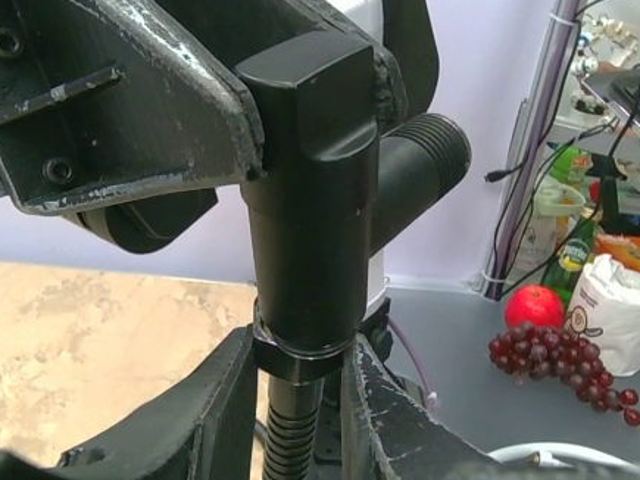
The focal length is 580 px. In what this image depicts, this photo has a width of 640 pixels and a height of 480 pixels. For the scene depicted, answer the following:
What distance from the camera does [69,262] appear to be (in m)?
0.91

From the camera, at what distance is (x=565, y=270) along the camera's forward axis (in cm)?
80.1

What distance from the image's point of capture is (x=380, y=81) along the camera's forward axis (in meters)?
0.10

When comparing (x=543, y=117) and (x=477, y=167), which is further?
(x=477, y=167)

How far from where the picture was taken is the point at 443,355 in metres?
0.75

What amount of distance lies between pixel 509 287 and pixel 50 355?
2.175 ft

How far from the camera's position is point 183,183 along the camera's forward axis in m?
0.10

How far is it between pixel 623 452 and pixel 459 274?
0.37 meters

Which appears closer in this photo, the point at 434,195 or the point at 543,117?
the point at 434,195

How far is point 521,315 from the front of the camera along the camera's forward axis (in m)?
0.77

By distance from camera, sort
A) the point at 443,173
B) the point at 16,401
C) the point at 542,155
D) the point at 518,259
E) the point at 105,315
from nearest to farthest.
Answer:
the point at 443,173
the point at 16,401
the point at 105,315
the point at 542,155
the point at 518,259

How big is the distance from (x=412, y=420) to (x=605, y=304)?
2.385 feet

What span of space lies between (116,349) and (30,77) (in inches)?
24.69

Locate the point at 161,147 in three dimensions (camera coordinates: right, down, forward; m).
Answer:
(-0.029, -0.017, 0.104)

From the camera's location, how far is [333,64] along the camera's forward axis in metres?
0.09

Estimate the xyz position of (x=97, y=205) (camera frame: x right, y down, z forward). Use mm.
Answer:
(-47, -7, 122)

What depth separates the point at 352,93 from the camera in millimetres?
96

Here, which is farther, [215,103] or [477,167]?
[477,167]

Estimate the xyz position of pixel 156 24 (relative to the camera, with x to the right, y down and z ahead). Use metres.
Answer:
(-0.027, -0.035, 0.094)

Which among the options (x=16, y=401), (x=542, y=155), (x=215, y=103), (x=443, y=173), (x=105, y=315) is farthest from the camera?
(x=542, y=155)

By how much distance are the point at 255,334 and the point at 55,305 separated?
2.384 ft

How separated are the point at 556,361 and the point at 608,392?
67mm

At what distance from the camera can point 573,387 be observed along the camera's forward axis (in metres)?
0.71
